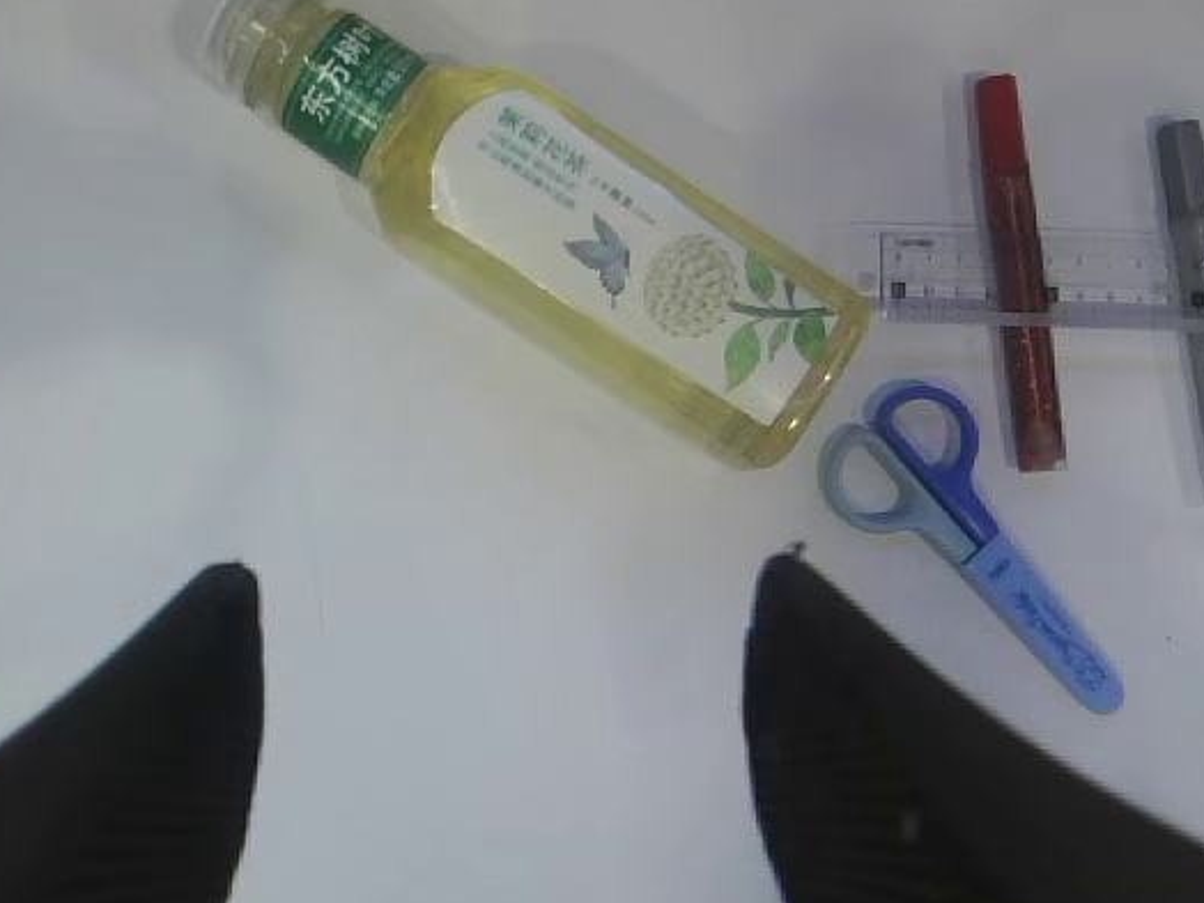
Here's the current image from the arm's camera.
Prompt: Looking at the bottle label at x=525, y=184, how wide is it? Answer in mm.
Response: about 41 mm

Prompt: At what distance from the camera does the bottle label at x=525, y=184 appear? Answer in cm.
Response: about 31.0 cm

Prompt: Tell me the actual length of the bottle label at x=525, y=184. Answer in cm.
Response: about 11.8 cm

